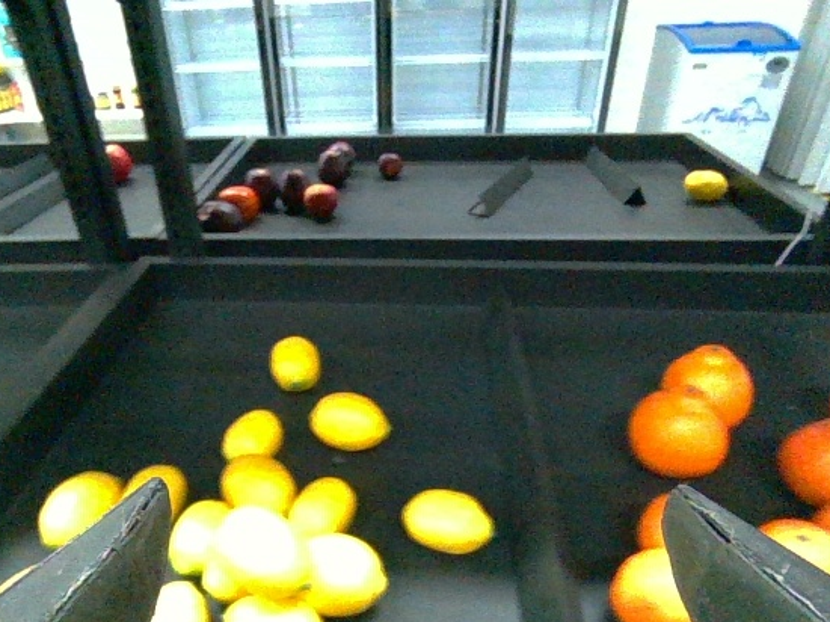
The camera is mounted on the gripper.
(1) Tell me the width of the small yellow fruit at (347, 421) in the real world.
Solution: 91 mm
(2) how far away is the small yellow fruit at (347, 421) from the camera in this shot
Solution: 681 mm
